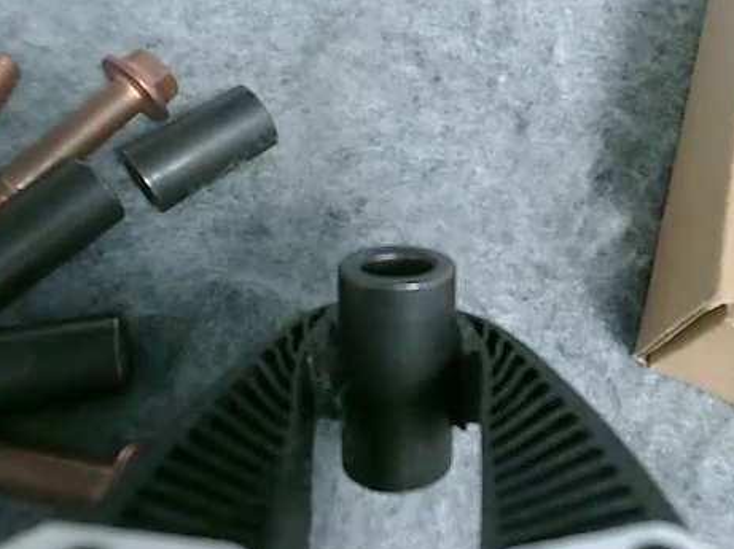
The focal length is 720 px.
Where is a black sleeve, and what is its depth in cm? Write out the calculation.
Pixel: (394, 373)
Edges: (392, 492), (400, 247)
Size in pixels = sqrt((400 - 392)**2 + (492 - 247)**2) = 245 px
Real size ~ 4.0 cm
Distance from the camera = focal length * real size / size in pixels = 720 * 4.0 / 245 = 11.8 cm
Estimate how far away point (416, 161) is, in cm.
19.3
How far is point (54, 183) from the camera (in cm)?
15.7
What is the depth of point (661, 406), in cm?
17.3
